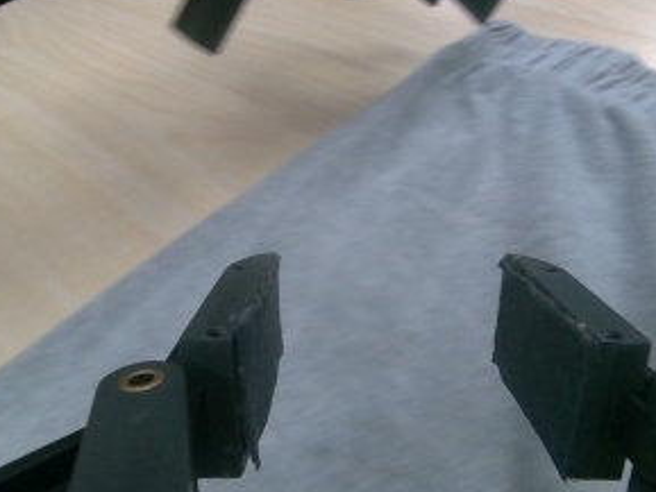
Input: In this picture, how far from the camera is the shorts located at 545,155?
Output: 24.5 cm.
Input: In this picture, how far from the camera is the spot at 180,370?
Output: 7.0 cm.
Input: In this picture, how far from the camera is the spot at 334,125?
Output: 27.9 cm.
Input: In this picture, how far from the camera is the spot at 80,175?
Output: 27.5 cm.
